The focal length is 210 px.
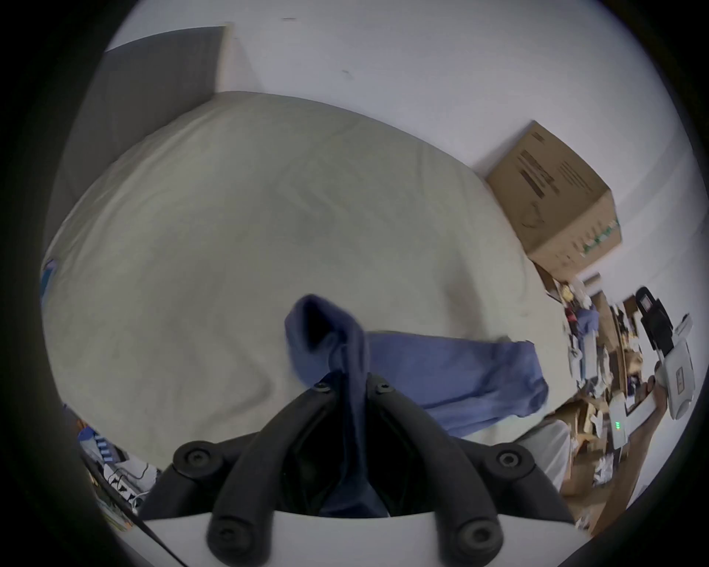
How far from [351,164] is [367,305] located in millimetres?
378

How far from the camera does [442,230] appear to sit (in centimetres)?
48.1

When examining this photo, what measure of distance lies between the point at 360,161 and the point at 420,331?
454mm

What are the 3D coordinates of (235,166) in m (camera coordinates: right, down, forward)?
(-0.252, -0.247, 0.347)

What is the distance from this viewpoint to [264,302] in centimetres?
25.6

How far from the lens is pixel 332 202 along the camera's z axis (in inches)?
15.20

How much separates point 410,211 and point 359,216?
0.149m

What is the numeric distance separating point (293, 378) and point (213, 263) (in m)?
0.192

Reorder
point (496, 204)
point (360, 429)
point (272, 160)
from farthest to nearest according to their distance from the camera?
point (496, 204) > point (272, 160) > point (360, 429)

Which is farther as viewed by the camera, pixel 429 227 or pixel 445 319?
pixel 429 227

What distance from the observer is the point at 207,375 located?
0.188 meters

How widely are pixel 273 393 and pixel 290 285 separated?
0.144m

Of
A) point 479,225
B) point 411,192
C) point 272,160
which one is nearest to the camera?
point 272,160

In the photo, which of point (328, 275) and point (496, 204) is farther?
point (496, 204)

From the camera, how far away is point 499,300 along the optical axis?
0.451 metres

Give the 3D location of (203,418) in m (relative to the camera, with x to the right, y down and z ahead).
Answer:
(-0.172, 0.152, 0.163)

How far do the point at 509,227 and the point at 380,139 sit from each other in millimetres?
652

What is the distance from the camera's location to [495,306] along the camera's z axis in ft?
1.419

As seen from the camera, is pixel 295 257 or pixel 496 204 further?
pixel 496 204

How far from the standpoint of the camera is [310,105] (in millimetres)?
652

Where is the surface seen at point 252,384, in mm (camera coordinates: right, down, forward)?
(-119, 116, 205)

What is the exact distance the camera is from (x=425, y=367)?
0.280 meters

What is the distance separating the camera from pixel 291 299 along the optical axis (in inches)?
10.67
